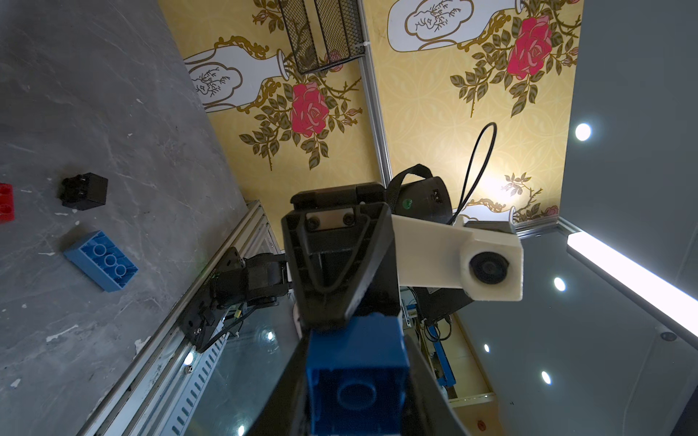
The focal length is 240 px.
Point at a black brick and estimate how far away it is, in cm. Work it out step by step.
Position in the image: (84, 191)
Endpoints: (83, 174), (83, 210)
Span in the image = 210 - 174 = 36 px
Actual span ~ 4.0 cm
Distance from the camera = focal length * actual span / span in the image = 240 * 4.0 / 36 = 26.7 cm
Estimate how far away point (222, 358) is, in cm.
45.9
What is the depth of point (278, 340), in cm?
69.1
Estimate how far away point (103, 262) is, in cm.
28.0
